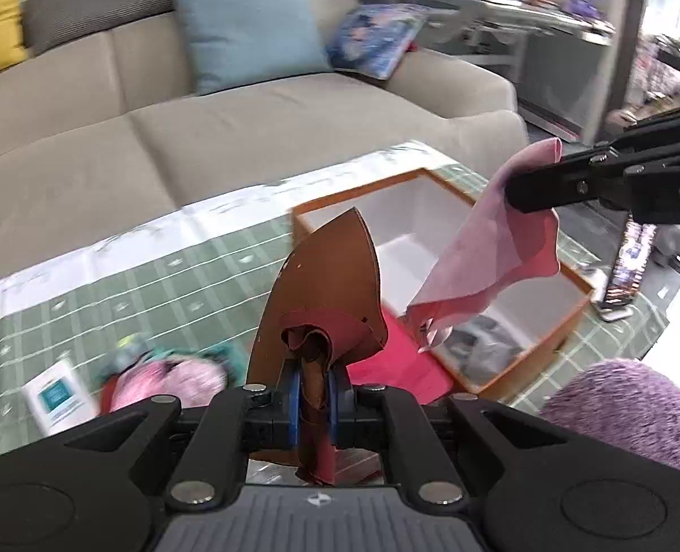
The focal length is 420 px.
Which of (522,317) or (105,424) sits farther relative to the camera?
(522,317)

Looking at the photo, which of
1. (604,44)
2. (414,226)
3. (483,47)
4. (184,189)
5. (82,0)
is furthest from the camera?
(483,47)

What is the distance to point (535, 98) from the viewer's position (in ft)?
6.801

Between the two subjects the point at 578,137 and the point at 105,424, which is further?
the point at 578,137

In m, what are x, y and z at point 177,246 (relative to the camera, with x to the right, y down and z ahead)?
(-0.240, -0.044, 0.590)

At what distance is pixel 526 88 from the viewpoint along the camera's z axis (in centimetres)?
208.1

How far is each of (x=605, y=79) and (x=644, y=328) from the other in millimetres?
1828

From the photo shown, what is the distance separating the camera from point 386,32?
3.704 ft

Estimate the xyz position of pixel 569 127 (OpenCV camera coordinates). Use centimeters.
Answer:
(126.9, -80.2, 195.9)

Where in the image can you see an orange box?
[531,372]

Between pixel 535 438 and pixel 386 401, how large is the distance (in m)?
0.035

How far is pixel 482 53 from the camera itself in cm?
192.3

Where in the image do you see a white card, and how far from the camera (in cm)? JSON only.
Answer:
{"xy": [57, 395], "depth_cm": 36.7}

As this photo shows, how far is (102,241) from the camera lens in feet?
1.951

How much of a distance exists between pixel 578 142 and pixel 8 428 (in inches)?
96.40

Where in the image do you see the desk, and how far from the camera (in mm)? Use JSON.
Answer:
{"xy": [181, 254], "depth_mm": 576}

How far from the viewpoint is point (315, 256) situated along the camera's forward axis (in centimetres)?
15.5

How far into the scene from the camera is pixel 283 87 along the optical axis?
107.6 centimetres

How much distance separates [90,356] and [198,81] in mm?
900

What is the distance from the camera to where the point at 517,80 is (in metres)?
2.082
